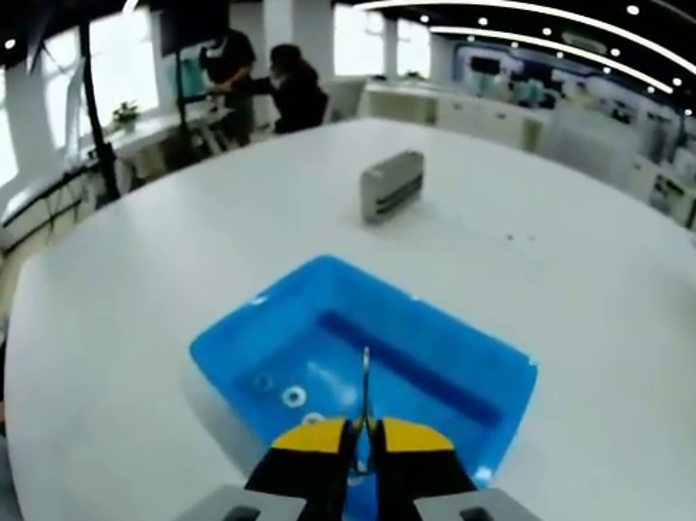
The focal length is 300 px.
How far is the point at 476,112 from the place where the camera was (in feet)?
6.870

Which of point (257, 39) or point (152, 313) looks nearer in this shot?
point (152, 313)

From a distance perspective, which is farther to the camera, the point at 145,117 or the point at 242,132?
the point at 145,117

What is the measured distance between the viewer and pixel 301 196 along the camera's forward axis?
0.452 meters

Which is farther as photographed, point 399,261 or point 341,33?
point 341,33

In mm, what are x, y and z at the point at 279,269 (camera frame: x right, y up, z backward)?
(-71, -9, -305)

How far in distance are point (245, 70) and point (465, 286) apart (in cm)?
236.9

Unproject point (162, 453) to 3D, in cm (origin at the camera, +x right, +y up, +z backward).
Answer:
(-12.7, -12.8, -14.4)

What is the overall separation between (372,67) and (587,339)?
228.00 inches

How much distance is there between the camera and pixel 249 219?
39.6 cm

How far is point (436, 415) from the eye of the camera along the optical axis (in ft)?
0.559

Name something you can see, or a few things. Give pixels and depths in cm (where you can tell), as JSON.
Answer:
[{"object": "tweezers", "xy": [364, 385]}, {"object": "blue container", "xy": [470, 369], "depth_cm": 17.2}]

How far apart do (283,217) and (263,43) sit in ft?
14.708

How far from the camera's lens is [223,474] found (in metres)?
0.139

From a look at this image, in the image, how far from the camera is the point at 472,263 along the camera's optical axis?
307mm

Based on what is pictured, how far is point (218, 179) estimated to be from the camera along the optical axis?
0.545 meters

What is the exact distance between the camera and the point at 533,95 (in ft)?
11.902

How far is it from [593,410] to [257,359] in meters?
0.261
